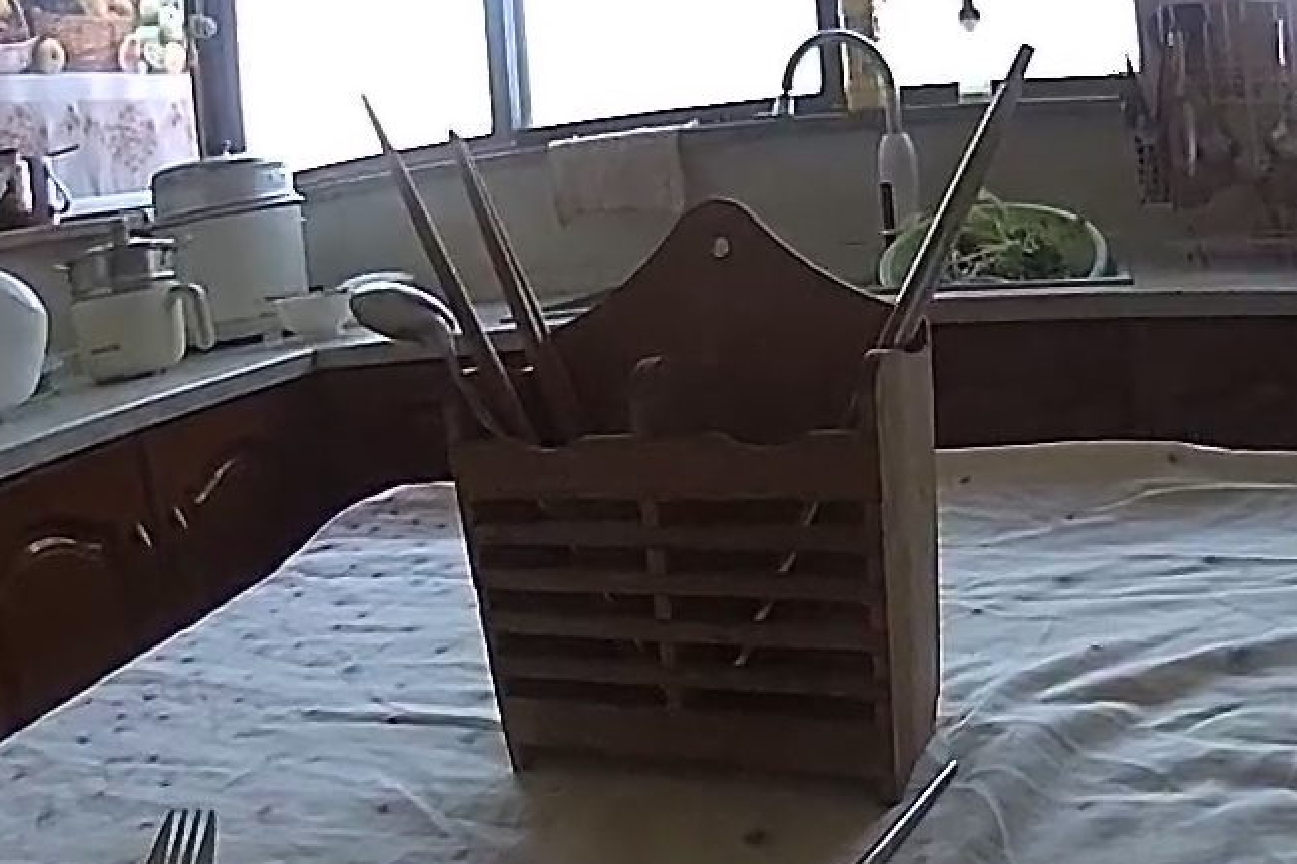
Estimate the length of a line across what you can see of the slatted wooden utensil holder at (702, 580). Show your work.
Physical size: about 18.5 cm
Edges: (685, 216), (702, 763)
Size in the image = sqrt((702 - 685)^2 + (763 - 216)^2) = 547 px
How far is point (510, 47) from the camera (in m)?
2.115
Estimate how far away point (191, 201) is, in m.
1.722
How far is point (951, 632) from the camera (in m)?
0.507
